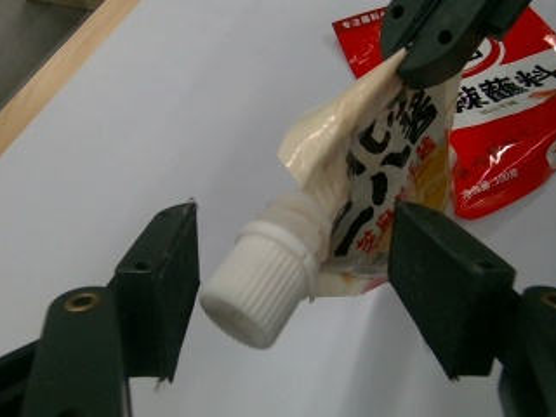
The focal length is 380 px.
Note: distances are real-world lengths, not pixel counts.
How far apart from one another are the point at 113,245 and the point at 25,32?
1795mm

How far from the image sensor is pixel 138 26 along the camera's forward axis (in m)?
0.423

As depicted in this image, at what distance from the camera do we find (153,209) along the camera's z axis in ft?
0.986

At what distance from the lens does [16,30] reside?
1584mm

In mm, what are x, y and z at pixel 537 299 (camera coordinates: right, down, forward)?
(45, 16, 68)

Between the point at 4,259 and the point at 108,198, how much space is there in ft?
0.325

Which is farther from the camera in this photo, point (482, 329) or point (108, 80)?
point (108, 80)

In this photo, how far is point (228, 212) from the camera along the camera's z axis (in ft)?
0.944

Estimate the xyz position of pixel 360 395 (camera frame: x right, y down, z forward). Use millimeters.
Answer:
(47, 107, 217)

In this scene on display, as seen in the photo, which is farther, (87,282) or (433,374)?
(87,282)

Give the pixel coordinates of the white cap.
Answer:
[256, 280]

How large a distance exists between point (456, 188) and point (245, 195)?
0.146 metres

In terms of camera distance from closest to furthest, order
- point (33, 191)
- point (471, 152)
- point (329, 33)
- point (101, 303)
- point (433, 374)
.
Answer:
point (101, 303)
point (433, 374)
point (471, 152)
point (33, 191)
point (329, 33)

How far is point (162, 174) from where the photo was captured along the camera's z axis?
0.316 meters

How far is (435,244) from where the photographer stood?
8.2 centimetres

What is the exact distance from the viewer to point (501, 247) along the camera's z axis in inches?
9.64

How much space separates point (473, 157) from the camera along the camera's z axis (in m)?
0.254

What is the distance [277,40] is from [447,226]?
334mm
